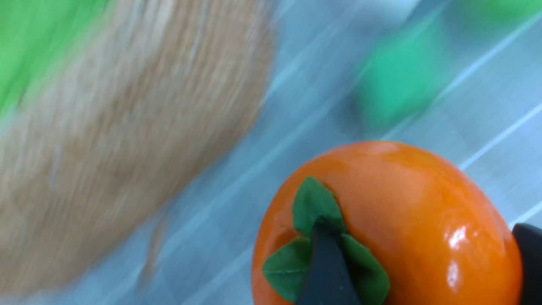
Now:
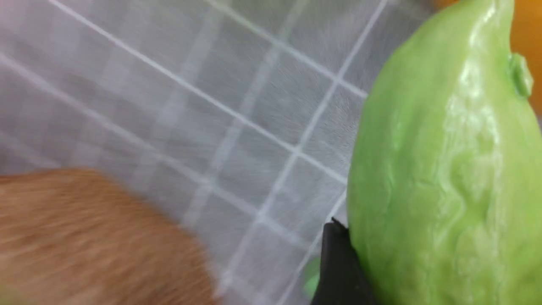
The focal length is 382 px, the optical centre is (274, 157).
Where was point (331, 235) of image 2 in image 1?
on the gripper
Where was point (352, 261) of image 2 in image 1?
on the gripper
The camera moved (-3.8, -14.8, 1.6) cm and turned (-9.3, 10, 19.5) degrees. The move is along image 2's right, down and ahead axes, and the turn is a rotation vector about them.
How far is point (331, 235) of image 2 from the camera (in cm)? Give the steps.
In image 1: it moves with the camera, so can't triangulate
Depth ≈ 10.7 cm
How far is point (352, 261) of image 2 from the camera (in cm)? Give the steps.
In image 1: it moves with the camera, so can't triangulate
Depth ≈ 9.0 cm
